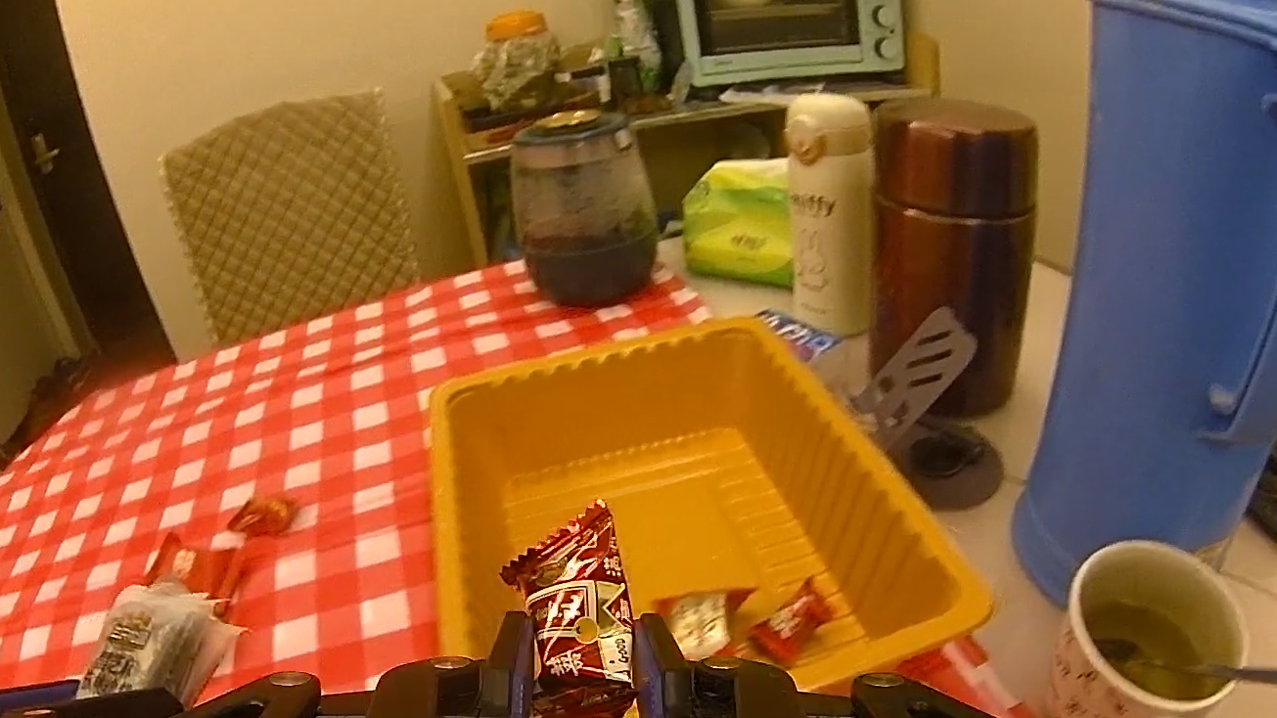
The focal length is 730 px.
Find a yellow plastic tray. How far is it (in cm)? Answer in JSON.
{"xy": [733, 473], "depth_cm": 43.7}
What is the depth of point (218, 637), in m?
0.18
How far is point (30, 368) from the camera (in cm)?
243.8
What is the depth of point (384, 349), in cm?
65.3
